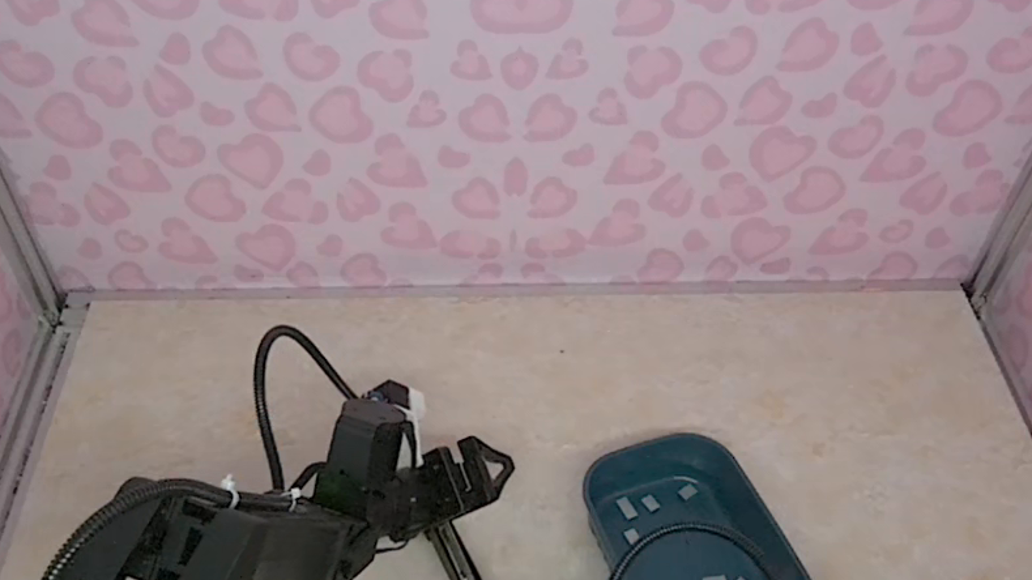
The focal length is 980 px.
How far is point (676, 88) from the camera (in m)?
1.057
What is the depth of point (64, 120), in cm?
107.9
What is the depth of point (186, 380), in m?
1.161
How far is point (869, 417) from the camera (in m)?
1.109
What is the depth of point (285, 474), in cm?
83.5
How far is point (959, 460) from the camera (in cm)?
107.2
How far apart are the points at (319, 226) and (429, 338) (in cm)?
19.1
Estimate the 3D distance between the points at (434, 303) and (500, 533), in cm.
34.5
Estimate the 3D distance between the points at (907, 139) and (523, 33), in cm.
45.9
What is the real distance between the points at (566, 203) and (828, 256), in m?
0.347
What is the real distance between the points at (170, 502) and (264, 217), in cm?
63.8
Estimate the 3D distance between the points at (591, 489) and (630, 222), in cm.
37.7
